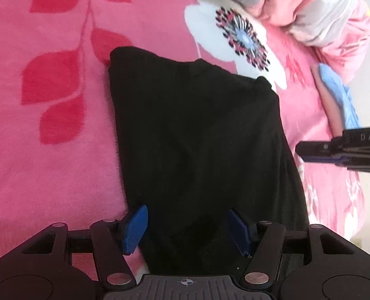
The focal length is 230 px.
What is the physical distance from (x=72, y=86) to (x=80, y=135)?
0.124 ft

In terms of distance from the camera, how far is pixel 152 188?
0.510 feet

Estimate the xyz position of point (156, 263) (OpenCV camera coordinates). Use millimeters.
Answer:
(-19, 77, 144)

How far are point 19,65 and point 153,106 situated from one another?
10.6cm

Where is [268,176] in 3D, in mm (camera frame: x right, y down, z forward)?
(86, 27, 230)

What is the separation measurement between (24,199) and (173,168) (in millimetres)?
104

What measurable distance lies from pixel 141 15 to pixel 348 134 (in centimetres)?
24.9

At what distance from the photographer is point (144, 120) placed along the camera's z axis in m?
0.165

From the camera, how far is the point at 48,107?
132mm

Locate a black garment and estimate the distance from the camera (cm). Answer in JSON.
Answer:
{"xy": [193, 138], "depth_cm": 18.5}

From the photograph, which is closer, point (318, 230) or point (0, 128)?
point (318, 230)

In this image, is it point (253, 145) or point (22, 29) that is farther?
point (253, 145)

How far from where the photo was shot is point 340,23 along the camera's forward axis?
0.436 metres

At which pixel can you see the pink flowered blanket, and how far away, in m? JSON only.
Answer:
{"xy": [16, 138], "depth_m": 0.113}

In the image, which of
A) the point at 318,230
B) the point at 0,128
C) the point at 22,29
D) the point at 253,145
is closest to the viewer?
the point at 318,230

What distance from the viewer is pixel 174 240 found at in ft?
0.503

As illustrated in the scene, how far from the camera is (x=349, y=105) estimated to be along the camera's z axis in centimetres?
53.8

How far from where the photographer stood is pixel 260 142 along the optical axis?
0.237 meters

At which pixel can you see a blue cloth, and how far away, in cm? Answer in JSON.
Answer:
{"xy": [339, 96], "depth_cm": 51.3}

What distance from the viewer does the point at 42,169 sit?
0.393ft
